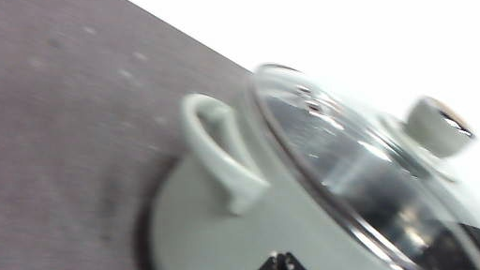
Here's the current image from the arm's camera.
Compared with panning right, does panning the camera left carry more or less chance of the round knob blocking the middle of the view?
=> less
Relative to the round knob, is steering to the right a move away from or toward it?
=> toward
